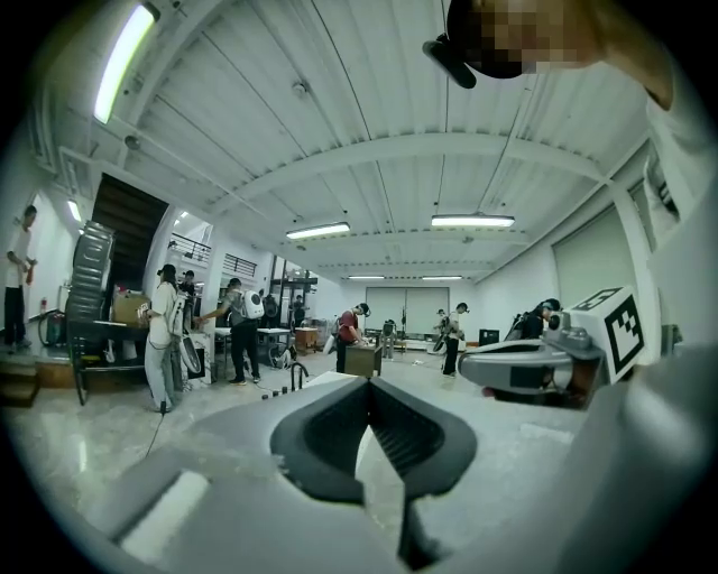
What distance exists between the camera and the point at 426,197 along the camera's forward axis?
81.08 inches

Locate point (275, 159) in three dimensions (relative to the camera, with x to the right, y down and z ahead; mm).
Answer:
(-982, -1471, 1510)

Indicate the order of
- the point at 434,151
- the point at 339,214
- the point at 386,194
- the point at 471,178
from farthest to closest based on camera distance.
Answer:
1. the point at 339,214
2. the point at 386,194
3. the point at 471,178
4. the point at 434,151

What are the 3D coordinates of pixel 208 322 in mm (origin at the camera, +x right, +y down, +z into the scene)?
(-2492, 523, 2157)

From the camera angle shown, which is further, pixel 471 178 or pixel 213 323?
pixel 213 323

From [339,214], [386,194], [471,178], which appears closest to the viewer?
[471,178]

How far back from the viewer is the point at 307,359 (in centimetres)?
396.6

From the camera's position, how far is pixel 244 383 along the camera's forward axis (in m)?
2.101

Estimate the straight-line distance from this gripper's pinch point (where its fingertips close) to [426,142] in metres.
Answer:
1.812

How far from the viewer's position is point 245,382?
2.132 meters

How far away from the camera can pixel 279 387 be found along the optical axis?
7.546 ft

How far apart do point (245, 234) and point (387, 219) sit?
8.976ft

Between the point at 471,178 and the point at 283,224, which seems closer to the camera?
the point at 471,178

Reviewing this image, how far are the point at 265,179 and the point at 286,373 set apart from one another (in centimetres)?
320.1

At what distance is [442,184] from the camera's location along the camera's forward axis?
5.849ft

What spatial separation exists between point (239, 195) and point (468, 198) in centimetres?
314.4

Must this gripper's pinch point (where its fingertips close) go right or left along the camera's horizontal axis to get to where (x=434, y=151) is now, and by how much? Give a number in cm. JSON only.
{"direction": "right", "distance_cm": 61.8}

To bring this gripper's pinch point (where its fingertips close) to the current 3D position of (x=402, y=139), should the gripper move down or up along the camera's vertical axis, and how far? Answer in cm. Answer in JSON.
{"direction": "up", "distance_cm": 142.3}

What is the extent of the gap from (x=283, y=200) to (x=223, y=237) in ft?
4.382

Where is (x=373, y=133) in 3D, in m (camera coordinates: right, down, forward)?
(0.095, -1.451, 1.244)

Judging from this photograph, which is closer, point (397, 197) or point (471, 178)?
point (471, 178)

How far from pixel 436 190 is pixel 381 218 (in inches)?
39.45

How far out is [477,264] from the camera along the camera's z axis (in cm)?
406.6

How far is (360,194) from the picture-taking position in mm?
2123

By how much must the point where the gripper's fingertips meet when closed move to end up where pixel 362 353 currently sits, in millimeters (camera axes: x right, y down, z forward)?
(-5, 894, 2316)

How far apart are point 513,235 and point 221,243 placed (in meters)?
5.160

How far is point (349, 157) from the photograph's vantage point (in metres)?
1.382
